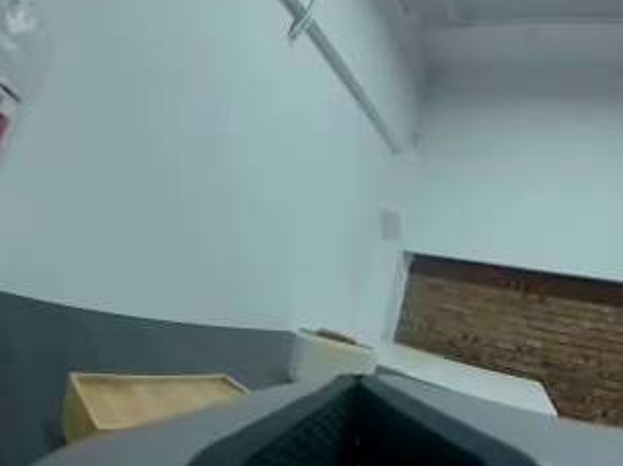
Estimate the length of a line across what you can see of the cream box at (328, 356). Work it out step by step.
Physical span ≈ 18.6 cm
Edge pixels: (292, 356), (375, 356)
Span in pixels = 375 - 292 = 83 px
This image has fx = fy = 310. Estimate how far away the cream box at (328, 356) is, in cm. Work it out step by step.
Depth = focal length * physical span / span in pixels = 310 * 18.6 / 83 = 69.5 cm
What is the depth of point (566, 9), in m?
1.530
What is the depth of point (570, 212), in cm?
159.4
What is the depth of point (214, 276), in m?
0.987
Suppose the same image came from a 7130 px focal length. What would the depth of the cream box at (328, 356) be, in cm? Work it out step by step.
Depth = focal length * physical span / span in pixels = 7130 * 18.6 / 83 = 1597.8 cm
